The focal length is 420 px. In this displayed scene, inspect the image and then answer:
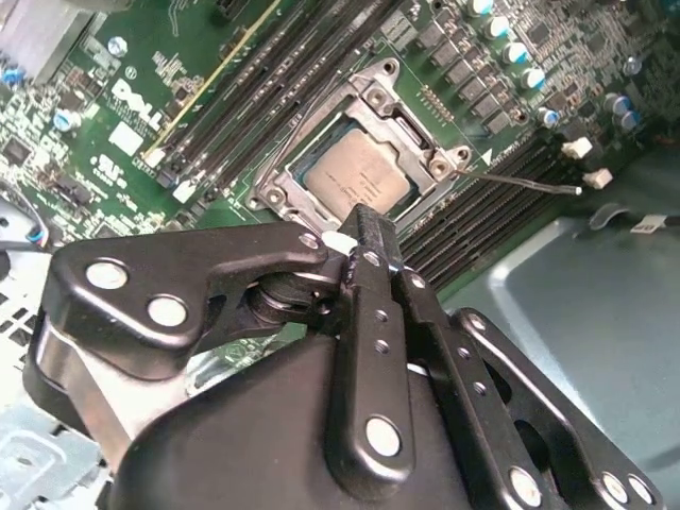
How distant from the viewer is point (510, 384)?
10.3 centimetres

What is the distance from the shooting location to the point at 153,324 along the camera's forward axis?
0.213 feet

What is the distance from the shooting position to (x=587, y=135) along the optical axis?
197mm

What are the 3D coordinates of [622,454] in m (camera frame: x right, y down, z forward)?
(0.061, 0.043, 0.090)

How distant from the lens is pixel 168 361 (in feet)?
0.22

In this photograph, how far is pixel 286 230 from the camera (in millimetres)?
113

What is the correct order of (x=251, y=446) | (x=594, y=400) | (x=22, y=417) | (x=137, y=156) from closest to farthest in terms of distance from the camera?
(x=251, y=446) → (x=594, y=400) → (x=22, y=417) → (x=137, y=156)

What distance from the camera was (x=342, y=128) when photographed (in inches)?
8.09

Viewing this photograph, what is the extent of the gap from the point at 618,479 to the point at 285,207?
0.583 feet

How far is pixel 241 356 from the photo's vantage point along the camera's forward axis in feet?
0.90

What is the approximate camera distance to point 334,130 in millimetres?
207

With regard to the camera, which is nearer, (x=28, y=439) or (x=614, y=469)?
(x=614, y=469)

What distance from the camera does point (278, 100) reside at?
0.660ft

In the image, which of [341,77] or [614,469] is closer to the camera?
[614,469]

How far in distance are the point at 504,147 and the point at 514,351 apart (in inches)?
5.31

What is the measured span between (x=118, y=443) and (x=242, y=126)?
0.17 meters

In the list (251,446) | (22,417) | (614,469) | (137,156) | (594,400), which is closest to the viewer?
(251,446)

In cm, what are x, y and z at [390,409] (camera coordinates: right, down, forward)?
(0.8, 2.5, 6.8)

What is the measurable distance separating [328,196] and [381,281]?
0.11 metres

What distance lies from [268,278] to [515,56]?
0.519 ft

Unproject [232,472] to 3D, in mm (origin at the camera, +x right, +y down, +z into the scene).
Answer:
(-14, 28, 54)

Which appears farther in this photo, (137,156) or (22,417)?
(137,156)
